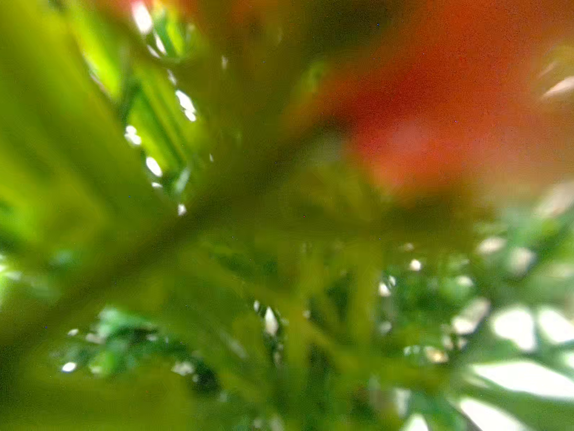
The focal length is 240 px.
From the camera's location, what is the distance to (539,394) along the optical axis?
0.100 m

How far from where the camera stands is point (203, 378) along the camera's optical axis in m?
0.071

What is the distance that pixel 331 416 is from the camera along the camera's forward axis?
8.4 centimetres

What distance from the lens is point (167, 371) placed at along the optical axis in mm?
67

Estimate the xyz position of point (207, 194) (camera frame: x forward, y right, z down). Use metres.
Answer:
(0.046, -0.016, -0.004)

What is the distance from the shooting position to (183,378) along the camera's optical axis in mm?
73

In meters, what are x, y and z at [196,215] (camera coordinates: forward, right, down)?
(0.047, -0.018, 0.000)

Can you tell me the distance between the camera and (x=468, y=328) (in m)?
0.102

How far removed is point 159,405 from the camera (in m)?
0.058

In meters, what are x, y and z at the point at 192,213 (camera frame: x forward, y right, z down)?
(0.046, -0.019, 0.000)

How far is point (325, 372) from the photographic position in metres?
0.088

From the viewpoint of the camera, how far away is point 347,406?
0.071 m

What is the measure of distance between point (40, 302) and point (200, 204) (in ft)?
0.102
